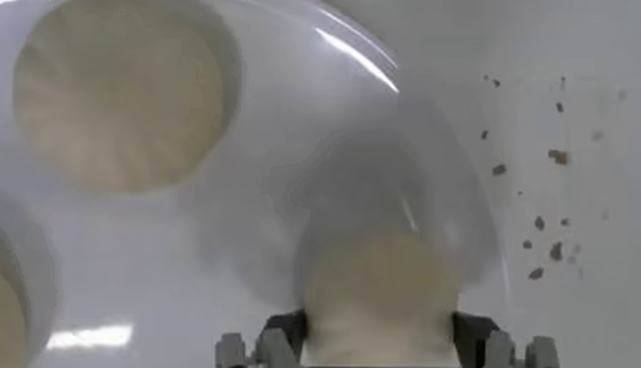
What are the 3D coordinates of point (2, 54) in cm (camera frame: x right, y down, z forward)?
(-12.7, -5.2, 20.5)

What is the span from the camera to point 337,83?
234 millimetres

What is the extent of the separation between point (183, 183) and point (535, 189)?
0.189m

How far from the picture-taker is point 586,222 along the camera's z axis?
10.56 inches

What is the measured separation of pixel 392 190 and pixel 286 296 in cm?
7.4

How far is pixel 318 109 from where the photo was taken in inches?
9.27

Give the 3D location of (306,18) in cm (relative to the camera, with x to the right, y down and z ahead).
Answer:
(-0.6, -7.6, 22.6)

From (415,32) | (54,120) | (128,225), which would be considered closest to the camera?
(54,120)

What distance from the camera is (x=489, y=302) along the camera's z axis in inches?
9.50

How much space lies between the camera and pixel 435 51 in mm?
262

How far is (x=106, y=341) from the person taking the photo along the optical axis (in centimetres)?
21.6

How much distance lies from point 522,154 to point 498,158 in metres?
0.016

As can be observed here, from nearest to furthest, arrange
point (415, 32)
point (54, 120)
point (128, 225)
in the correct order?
point (54, 120) → point (128, 225) → point (415, 32)

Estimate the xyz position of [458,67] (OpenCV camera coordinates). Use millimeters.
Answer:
(76, -64, 263)

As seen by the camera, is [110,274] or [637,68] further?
[637,68]

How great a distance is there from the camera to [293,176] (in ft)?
0.774

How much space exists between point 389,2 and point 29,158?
0.615 feet

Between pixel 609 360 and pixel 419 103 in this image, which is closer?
pixel 419 103

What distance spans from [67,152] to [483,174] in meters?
0.201

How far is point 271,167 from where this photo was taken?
0.769 ft

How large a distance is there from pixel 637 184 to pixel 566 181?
50mm

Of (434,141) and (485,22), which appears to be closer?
(434,141)

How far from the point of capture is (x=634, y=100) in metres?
0.280
